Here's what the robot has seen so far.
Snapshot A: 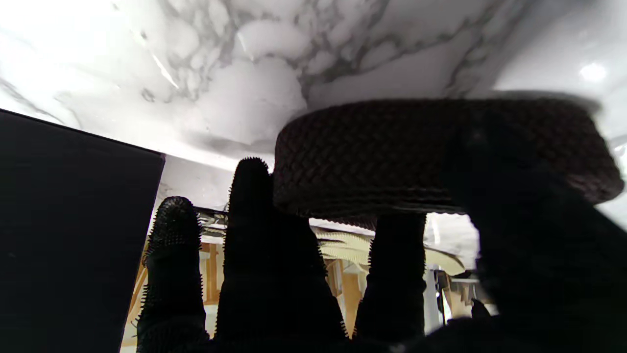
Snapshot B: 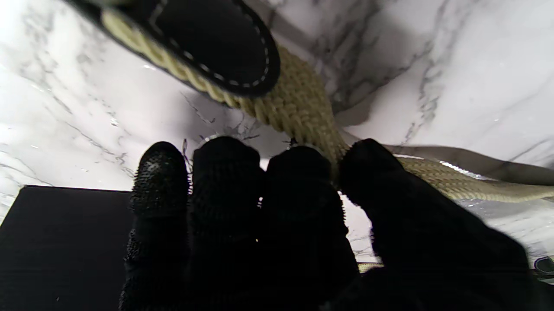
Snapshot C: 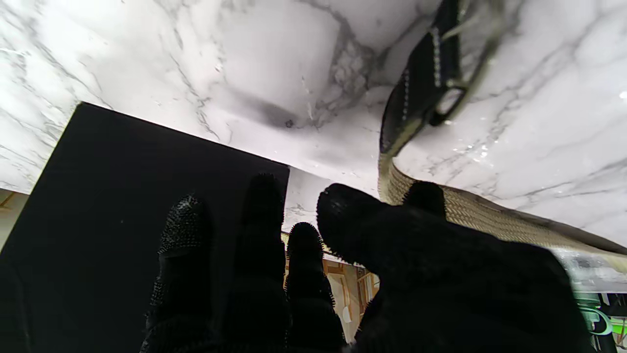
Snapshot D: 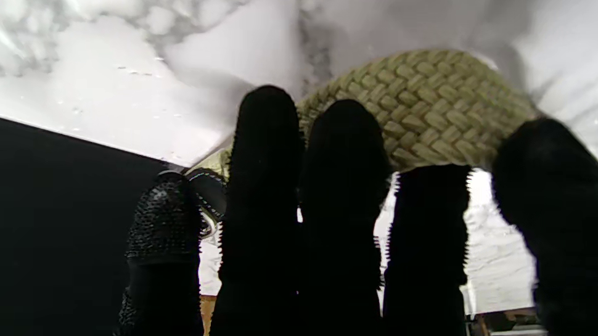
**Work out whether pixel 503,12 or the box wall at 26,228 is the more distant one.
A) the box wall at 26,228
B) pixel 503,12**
A

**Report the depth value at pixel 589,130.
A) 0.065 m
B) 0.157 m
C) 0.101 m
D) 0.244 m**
B

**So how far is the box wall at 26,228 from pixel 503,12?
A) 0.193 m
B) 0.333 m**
A

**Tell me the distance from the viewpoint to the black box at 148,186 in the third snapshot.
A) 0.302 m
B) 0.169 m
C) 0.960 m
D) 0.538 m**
B

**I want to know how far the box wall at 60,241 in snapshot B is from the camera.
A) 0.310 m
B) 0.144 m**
B

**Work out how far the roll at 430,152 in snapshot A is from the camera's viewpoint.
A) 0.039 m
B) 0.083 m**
B

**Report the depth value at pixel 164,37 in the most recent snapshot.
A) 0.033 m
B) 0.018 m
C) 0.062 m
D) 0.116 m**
D

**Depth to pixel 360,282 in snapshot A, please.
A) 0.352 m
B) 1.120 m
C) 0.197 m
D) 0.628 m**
B

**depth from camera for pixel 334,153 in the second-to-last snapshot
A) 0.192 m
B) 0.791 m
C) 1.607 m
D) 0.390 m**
A

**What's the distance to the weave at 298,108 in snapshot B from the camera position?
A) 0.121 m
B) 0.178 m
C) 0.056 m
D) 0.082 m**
D

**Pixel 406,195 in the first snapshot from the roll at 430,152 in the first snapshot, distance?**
0.015 m

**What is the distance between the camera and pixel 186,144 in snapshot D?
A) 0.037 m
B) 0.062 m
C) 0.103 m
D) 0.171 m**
D

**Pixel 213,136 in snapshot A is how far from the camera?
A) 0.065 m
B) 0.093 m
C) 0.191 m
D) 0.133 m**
D

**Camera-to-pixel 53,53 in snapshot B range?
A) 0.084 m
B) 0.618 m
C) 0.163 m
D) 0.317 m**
A

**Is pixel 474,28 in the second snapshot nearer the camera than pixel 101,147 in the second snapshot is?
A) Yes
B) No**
A

